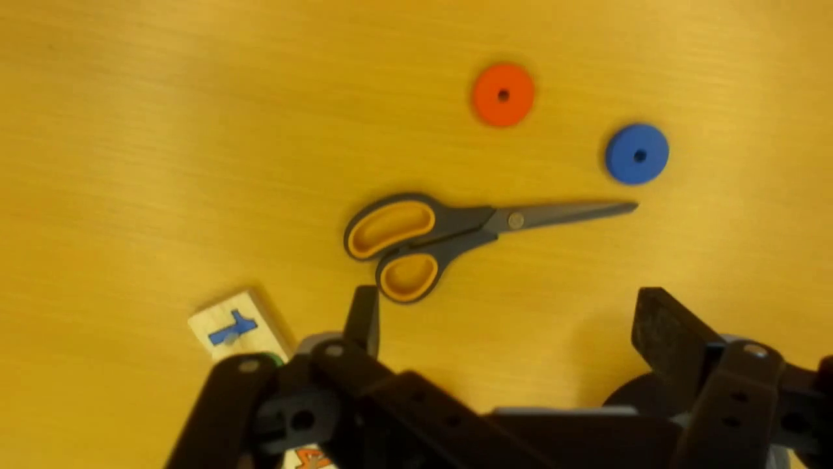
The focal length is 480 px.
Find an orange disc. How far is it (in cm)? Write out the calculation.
Location: (504, 88)
Endpoints: (503, 63), (503, 126)
Size in pixels = 126 - 63 = 63 px
Real size ~ 3.7 cm
Depth = focal length * real size / size in pixels = 480 * 3.7 / 63 = 28.2 cm
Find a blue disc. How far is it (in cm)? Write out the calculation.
Location: (638, 147)
Endpoints: (616, 134), (657, 175)
Size in pixels = sqrt((657 - 616)**2 + (175 - 134)**2) = 58 px
Real size ~ 3.8 cm
Depth = focal length * real size / size in pixels = 480 * 3.8 / 58 = 31.4 cm
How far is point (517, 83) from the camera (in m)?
0.290
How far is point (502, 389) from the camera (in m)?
0.372
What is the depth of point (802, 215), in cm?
31.8
